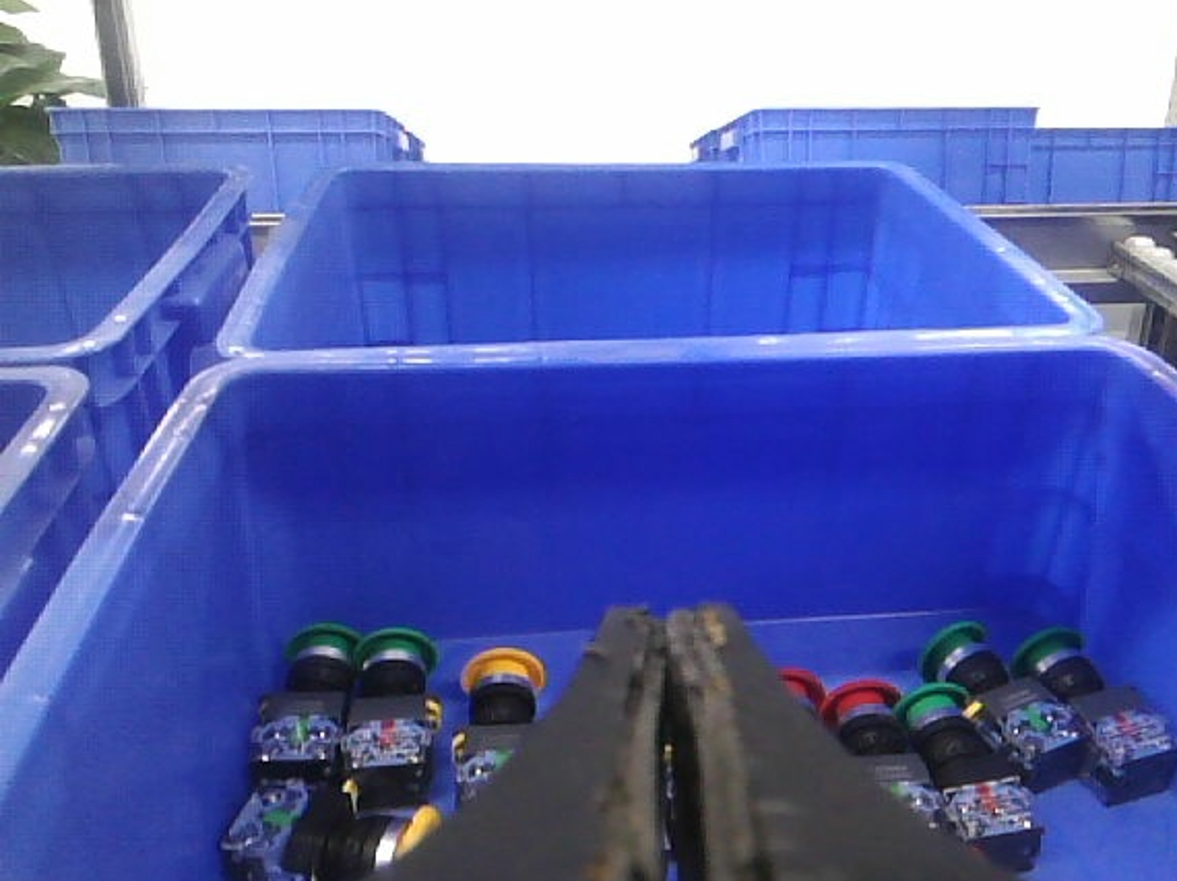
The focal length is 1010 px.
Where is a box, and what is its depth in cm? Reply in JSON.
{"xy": [405, 256], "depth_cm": 73.4}
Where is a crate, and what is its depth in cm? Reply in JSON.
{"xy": [281, 147], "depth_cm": 132.0}
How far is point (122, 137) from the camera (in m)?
1.302
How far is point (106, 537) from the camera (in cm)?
32.7
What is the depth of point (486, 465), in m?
0.464
